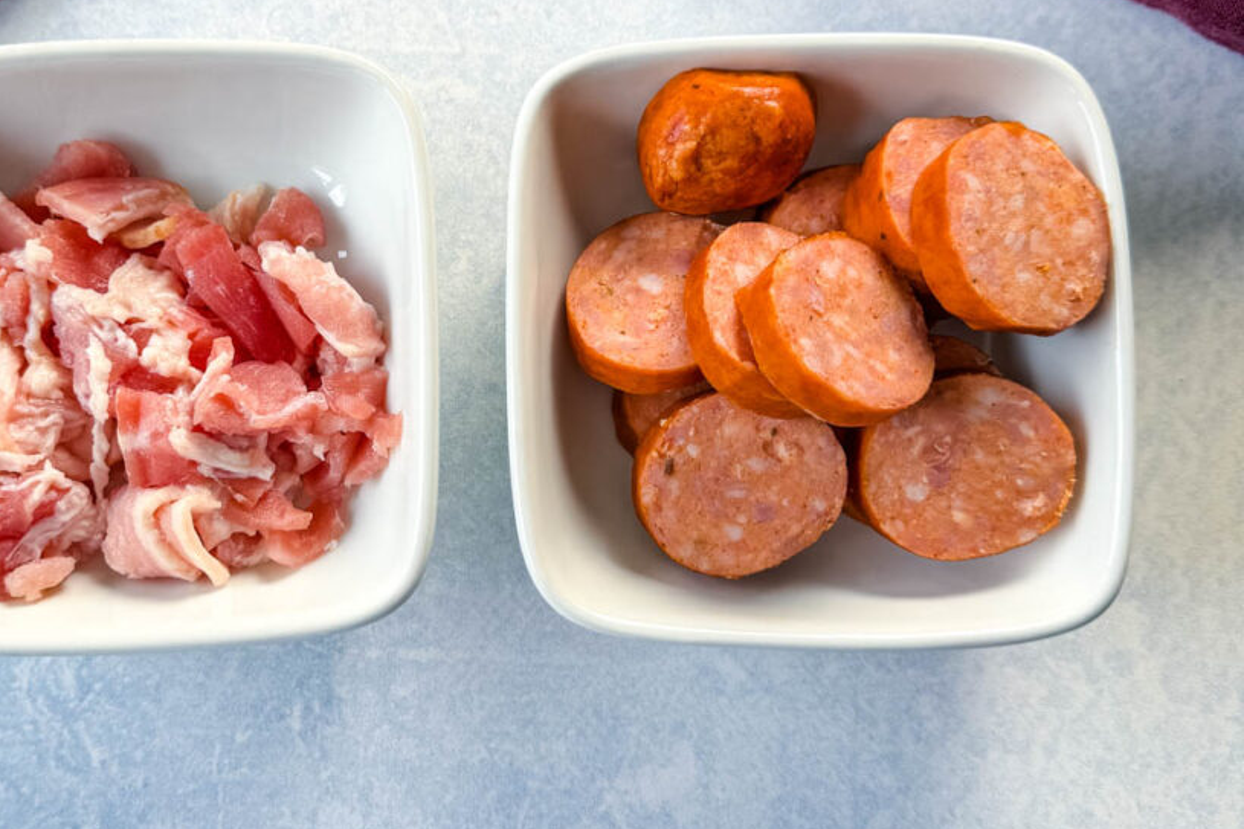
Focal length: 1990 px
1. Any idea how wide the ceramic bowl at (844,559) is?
11.5 centimeters
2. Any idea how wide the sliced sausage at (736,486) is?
3.4 centimeters
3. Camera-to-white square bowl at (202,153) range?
33.0 centimeters
